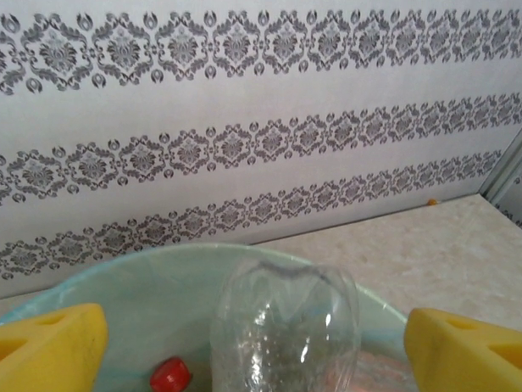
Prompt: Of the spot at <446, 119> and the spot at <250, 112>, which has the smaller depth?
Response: The spot at <250, 112> sits closer.

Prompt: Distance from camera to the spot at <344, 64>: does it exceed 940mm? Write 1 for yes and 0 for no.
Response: 0

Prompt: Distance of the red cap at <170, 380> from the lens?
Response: It's about 263mm away.

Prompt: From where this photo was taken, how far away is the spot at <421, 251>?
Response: The spot at <421, 251> sits about 622mm away.

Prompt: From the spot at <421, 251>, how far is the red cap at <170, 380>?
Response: Looks like 519mm.

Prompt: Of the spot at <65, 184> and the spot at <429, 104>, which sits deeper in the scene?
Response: the spot at <429, 104>

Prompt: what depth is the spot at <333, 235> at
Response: Somewhere near 630mm.

